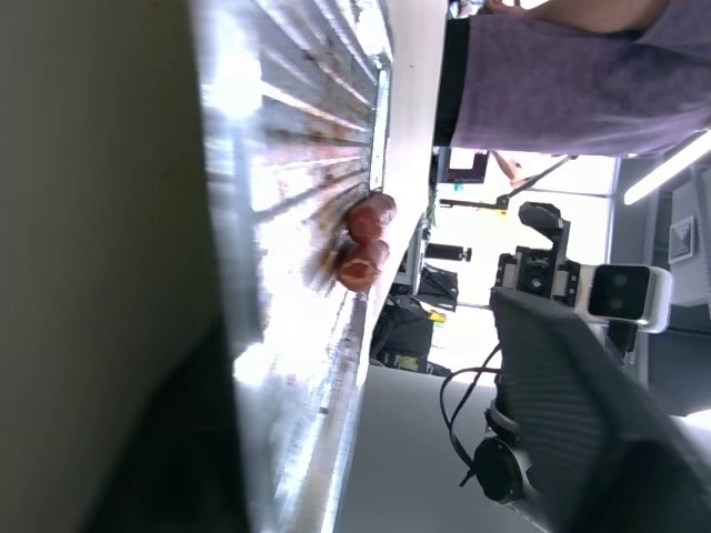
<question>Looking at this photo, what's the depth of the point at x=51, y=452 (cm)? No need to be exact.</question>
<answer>Approx. 6 cm.</answer>
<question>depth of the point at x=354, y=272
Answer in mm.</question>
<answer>Approx. 173 mm.</answer>
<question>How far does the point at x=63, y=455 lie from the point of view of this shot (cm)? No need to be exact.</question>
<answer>Approx. 6 cm.</answer>
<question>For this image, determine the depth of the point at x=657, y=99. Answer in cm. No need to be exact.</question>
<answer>Approx. 89 cm.</answer>
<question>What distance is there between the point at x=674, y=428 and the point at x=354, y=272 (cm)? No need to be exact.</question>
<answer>Approx. 12 cm.</answer>
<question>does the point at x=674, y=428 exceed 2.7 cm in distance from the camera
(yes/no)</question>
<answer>Yes.</answer>
